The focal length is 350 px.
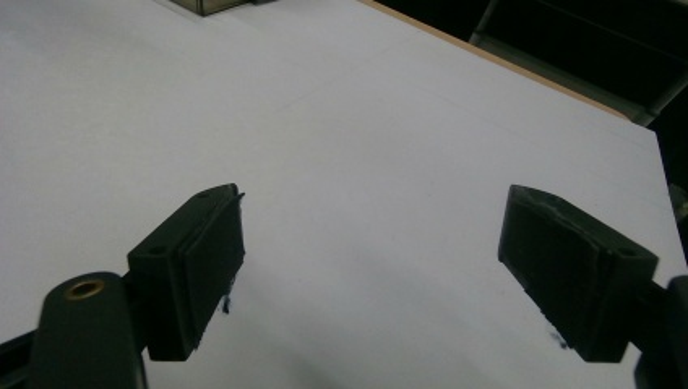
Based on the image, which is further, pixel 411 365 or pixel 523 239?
pixel 411 365

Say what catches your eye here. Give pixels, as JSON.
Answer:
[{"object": "box", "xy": [213, 5]}]

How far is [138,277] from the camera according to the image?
64 mm

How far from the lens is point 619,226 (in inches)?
9.43

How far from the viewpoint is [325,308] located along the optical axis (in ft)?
0.481

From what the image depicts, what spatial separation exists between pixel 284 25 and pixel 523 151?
0.250 meters

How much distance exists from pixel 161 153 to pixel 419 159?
15.7 cm

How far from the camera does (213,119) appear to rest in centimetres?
21.7

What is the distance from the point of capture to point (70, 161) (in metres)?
0.169

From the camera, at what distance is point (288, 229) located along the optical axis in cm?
17.1

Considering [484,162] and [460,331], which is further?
[484,162]

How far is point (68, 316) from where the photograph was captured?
0.177 ft

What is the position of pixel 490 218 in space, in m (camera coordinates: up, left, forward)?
(-0.015, -0.089, 0.213)

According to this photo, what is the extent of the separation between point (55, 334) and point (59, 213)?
0.126m

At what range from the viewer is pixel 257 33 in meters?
0.320

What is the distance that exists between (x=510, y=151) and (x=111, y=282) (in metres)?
0.279

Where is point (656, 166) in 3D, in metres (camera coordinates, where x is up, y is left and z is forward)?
(0.026, -0.285, 0.319)

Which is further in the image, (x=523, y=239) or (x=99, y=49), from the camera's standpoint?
(x=99, y=49)
